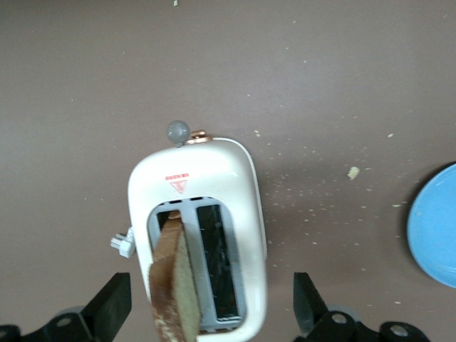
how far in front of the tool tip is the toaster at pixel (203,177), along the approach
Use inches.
4.3

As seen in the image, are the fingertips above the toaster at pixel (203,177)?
no

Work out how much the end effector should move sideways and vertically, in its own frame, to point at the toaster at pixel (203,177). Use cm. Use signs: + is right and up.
(-1.6, 4.9)

